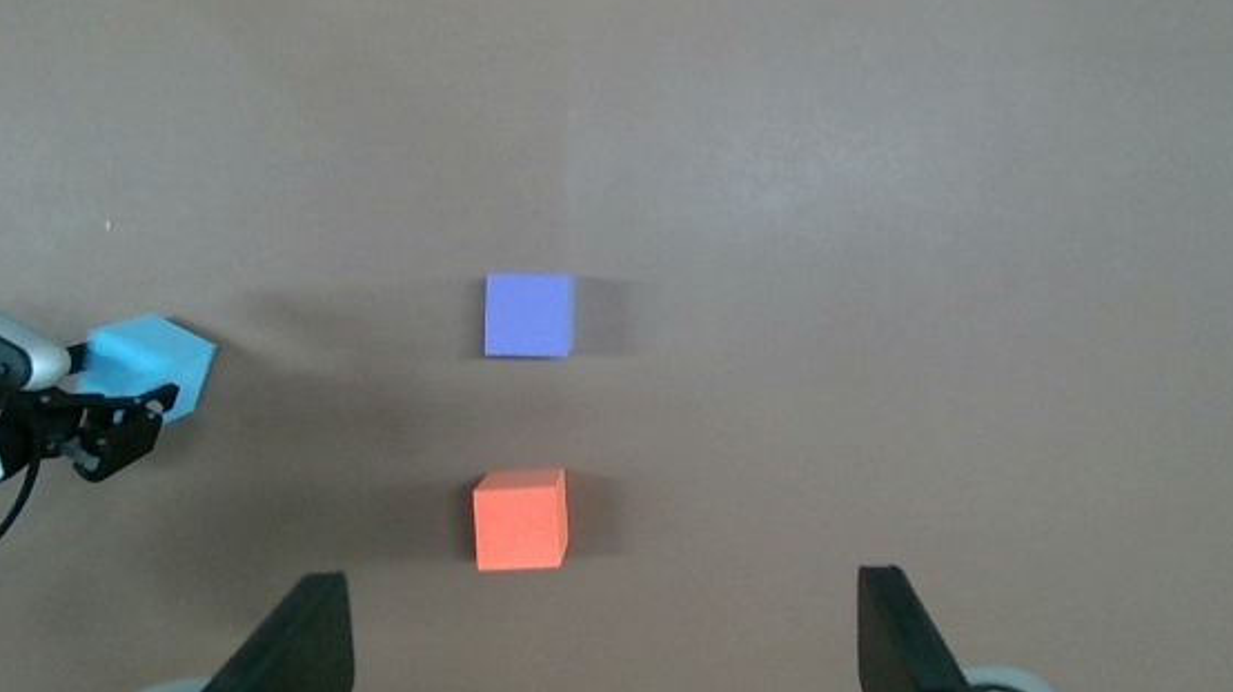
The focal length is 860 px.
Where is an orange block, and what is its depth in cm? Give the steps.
Location: (519, 506)
Opposite edges: (475, 520), (566, 520)
Span in the image = 566 - 475 = 91 px
Real span ~ 6.9 cm
Distance from the camera = focal length * real span / span in the image = 860 * 6.9 / 91 = 65.2 cm
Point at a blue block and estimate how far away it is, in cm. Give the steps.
Location: (526, 305)
Opposite edges: (486, 315), (573, 315)
Span in the image = 573 - 486 = 87 px
Real span ~ 6.4 cm
Distance from the camera = focal length * real span / span in the image = 860 * 6.4 / 87 = 63.3 cm
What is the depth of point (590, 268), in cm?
69.9
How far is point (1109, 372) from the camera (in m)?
0.703
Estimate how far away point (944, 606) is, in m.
0.708
